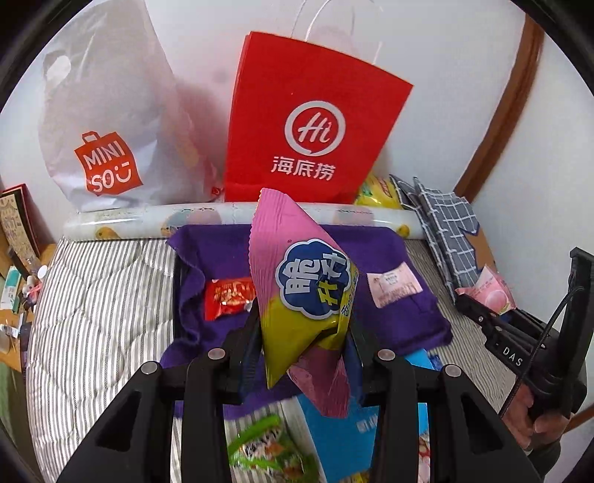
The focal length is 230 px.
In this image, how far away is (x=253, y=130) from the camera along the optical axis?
264mm

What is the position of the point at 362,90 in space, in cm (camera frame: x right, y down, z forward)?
(8.1, -21.3, 23.8)

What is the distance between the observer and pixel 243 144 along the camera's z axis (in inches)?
10.86

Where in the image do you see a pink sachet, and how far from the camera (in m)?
[394,284], 0.311 m

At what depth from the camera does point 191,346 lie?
0.594 feet

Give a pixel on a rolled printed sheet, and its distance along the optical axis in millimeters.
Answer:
(149,219), 246 millimeters

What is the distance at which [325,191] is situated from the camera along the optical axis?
36.3 centimetres

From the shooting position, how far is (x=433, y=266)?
0.413 meters

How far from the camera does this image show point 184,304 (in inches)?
8.04

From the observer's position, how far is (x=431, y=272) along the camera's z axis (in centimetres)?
39.8

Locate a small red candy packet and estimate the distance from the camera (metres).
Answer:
(228, 297), 0.225 metres

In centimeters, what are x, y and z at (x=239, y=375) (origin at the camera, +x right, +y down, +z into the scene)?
(-2.1, 4.0, 6.6)

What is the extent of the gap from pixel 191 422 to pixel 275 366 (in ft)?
0.161

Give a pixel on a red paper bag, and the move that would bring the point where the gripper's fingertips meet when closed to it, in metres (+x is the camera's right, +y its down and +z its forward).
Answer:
[308,122], offset (0.010, -0.209, 0.139)

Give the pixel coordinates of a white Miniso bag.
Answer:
[108,129]

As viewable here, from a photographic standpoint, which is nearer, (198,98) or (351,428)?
(351,428)

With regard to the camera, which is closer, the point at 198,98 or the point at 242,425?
the point at 242,425

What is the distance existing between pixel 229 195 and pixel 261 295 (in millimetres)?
273

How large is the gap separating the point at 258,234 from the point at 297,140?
0.742 ft

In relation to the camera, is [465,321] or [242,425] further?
[465,321]

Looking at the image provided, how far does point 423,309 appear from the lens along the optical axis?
0.960 feet

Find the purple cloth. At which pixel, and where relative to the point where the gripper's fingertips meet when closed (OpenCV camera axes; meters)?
(223, 256), offset (-0.100, -0.031, 0.151)

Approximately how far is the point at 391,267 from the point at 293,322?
296mm
